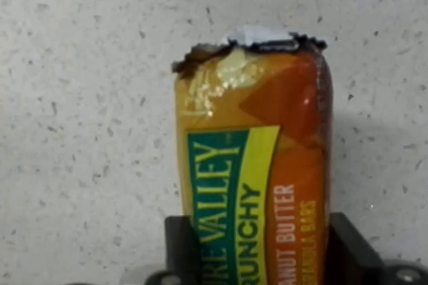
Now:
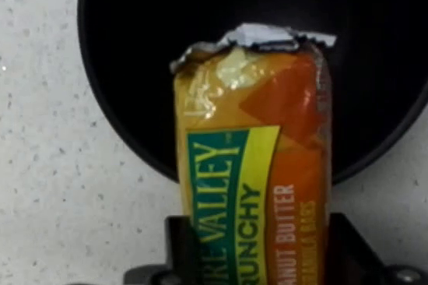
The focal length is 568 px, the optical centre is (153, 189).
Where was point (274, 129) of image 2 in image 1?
moved
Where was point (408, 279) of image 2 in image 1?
on the gripper
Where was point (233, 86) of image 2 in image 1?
moved
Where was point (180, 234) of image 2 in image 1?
on the gripper
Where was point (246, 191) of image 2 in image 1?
moved
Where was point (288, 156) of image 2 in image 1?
moved
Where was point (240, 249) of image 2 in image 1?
moved
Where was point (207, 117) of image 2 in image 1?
moved
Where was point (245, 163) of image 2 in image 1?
moved
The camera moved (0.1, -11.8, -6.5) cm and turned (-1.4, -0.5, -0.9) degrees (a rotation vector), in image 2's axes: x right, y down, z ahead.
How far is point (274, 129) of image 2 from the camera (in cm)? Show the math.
Match in image 1: it moved, so can't triangulate
Depth ≈ 14.3 cm
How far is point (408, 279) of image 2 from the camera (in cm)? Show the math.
Match in image 1: it moves with the camera, so can't triangulate
Depth ≈ 12.3 cm
